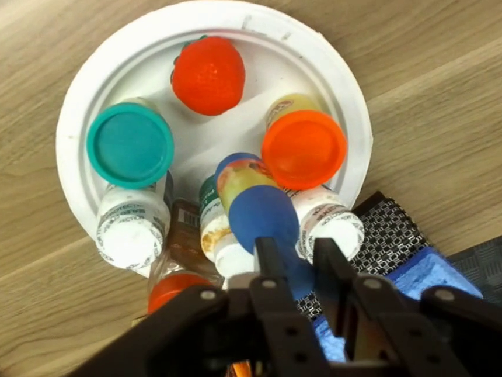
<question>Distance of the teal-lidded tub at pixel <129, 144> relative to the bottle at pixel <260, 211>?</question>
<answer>10.1 cm.</answer>
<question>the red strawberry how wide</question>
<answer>4.5 cm.</answer>
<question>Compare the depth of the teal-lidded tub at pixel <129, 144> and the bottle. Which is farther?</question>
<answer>The teal-lidded tub.</answer>
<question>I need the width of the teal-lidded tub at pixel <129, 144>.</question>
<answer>5.0 cm.</answer>
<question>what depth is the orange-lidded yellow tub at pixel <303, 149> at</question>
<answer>26.2 cm.</answer>
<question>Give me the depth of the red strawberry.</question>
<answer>24.7 cm.</answer>
